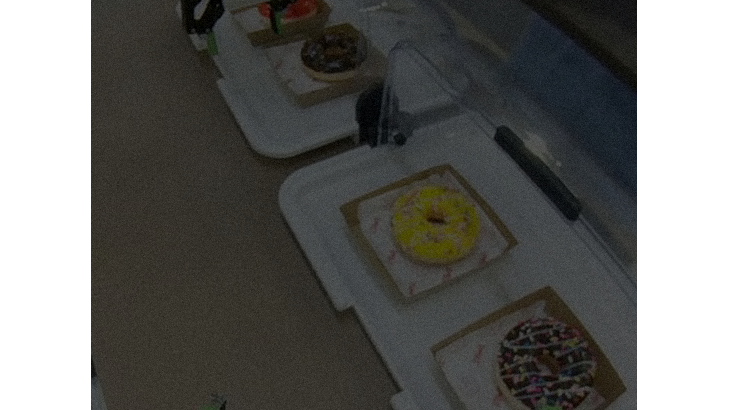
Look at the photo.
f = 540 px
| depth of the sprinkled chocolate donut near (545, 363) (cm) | 44.4 |
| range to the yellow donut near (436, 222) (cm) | 55.4 |
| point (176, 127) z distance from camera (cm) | 69.1 |
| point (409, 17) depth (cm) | 54.6 |
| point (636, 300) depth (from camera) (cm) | 32.4 |
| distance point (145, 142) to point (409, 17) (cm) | 37.5 |
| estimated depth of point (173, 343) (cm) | 49.5 |
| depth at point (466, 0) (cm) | 263.4 |
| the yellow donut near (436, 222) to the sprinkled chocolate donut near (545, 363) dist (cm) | 18.3 |
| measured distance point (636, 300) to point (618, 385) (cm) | 15.6 |
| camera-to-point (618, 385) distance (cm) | 43.4 |
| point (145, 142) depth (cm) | 67.2 |
